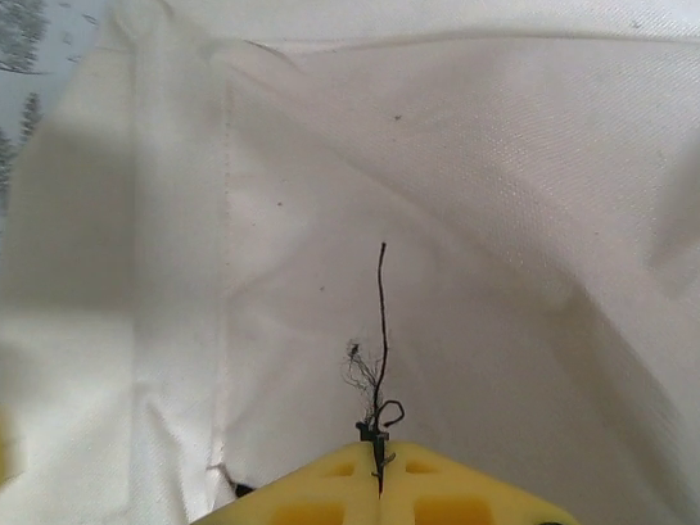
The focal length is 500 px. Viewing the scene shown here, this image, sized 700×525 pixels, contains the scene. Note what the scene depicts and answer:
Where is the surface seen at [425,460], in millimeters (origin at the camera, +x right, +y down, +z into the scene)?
(12, 32, 80)

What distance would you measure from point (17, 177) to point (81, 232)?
0.138ft

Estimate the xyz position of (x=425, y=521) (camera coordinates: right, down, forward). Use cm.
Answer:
(1.1, 3.7, 7.0)

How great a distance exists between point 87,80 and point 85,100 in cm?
1.1

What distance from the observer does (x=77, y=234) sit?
0.695 feet

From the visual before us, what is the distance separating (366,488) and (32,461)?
0.172 metres

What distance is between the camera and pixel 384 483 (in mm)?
72

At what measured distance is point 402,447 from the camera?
0.085 meters

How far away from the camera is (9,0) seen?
24.6 centimetres

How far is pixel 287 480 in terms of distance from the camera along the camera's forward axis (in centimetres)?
7.5

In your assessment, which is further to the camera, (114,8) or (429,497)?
(114,8)

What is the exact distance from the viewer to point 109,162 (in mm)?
221

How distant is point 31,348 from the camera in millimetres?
198

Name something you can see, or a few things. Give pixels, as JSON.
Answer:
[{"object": "thin dark thread", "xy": [383, 316]}]

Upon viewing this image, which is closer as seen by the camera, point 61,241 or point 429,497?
point 429,497

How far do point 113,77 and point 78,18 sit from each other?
0.037 m

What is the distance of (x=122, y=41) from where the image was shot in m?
0.242
